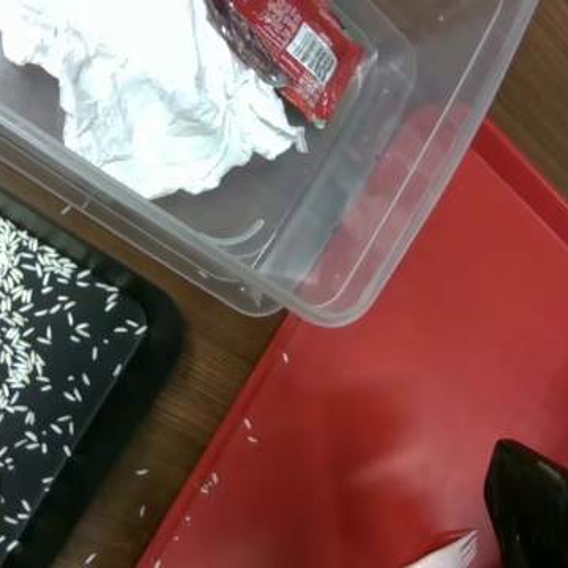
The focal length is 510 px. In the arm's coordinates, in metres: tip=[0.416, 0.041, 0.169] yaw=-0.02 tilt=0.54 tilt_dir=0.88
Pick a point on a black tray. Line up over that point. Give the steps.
Black tray: pixel (144, 354)
Where the gripper would land: (118, 336)
Error right in the image ≈ 0.013 m
Error up in the image ≈ -0.010 m
Image right, in the arm's axes = (cos(yaw), sin(yaw)) = (cos(-0.02), sin(-0.02)) = (1.000, -0.020)
Image up, in the arm's axes = (-sin(yaw), cos(yaw)) = (0.020, 1.000)
Move = error right × image right + error up × image up = 0.013 × (1.000, -0.020) + (-0.010) × (0.020, 1.000) = (0.013, -0.010) m
Target = tip + move = (0.416, 0.041) + (0.013, -0.010) = (0.429, 0.031) m
Distance to move = √(0.013² + (-0.010)²) = 0.016 m
Lined up to begin with (within 0.02 m)? 0.016 < 0.02, so yes
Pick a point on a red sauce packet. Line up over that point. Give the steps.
Red sauce packet: pixel (316, 54)
Where the gripper would land: (118, 336)
Error right in the image ≈ 0.099 m
Error up in the image ≈ 0.150 m
Image right, in the arm's axes = (cos(yaw), sin(yaw)) = (cos(-0.02), sin(-0.02)) = (1.000, -0.020)
Image up, in the arm's axes = (-sin(yaw), cos(yaw)) = (0.020, 1.000)
Move = error right × image right + error up × image up = 0.099 × (1.000, -0.020) + 0.150 × (0.020, 1.000) = (0.102, 0.148) m
Target = tip + move = (0.416, 0.041) + (0.102, 0.148) = (0.518, 0.189) m
Distance to move = √(0.102² + 0.148²) = 0.180 m
Lined up to begin with (within 0.02 m)? 0.180 ≥ 0.02, so no
